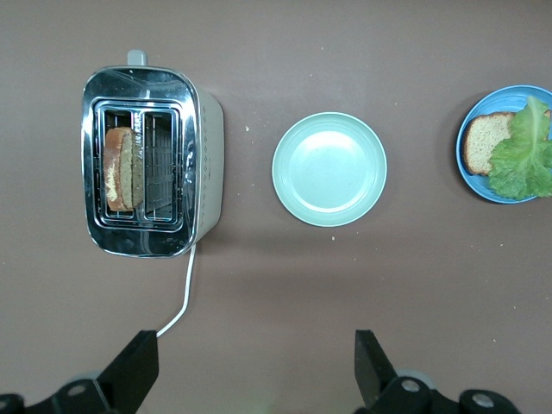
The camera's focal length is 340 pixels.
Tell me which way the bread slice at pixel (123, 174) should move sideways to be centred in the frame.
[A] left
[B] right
B
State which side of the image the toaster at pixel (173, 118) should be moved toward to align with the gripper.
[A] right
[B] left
A
